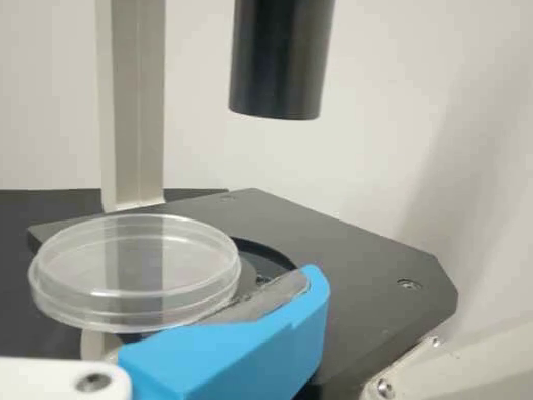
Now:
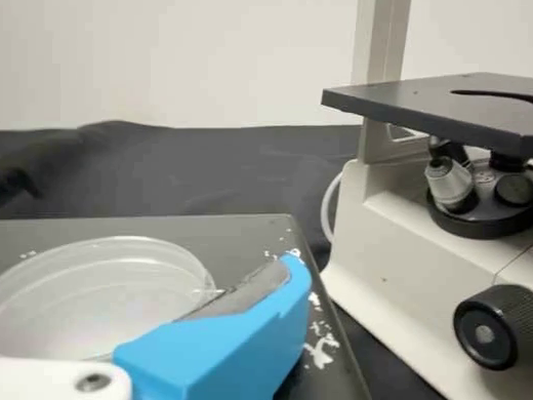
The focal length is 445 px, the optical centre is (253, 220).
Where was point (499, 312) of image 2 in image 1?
out of view
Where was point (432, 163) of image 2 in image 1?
hidden
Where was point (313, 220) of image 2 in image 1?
hidden
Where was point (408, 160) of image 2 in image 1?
hidden
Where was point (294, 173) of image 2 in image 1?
hidden
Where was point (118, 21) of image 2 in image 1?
out of view
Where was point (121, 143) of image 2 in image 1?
out of view
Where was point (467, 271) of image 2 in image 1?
out of view
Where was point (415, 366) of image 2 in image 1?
out of view
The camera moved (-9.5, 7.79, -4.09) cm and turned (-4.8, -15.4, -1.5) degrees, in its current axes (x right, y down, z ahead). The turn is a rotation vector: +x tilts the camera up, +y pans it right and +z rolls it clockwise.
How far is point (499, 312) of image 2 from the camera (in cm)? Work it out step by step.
Match in image 1: out of view, so can't triangulate
Estimated depth ~ 22.7 cm
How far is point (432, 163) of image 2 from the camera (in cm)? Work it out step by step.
Match in image 1: hidden, so can't triangulate
Estimated depth ~ 27.3 cm
